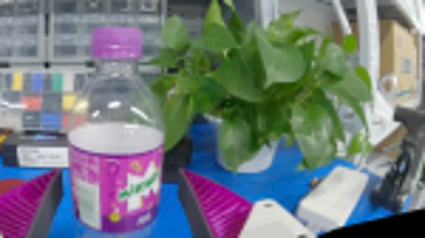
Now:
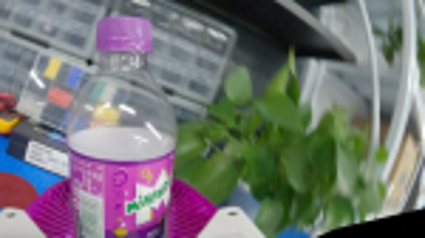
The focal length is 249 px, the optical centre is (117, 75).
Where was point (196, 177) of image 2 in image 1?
hidden
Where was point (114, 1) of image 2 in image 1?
[48, 6]
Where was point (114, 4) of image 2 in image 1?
[49, 8]
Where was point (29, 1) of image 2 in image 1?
out of view
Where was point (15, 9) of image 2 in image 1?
out of view
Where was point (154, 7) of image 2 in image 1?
out of view
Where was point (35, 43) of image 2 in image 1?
out of view
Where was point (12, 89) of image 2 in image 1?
out of view
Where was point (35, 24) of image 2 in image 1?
out of view
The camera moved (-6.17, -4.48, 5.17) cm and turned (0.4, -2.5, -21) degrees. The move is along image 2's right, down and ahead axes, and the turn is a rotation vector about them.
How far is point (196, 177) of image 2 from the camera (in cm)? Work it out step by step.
Match in image 1: hidden, so can't triangulate
Estimated depth ≈ 30.6 cm
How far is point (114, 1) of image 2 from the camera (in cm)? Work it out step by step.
Match in image 1: (48, 6)
Lens distortion: too large to triangulate
Estimated depth ≈ 50.6 cm
